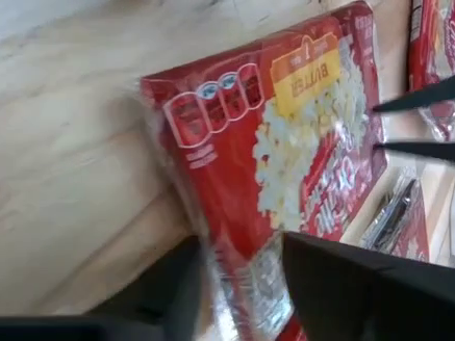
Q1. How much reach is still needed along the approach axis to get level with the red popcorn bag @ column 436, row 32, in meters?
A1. 0.215

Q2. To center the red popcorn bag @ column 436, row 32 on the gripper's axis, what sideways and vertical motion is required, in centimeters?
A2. right: 18.2, up: 8.5

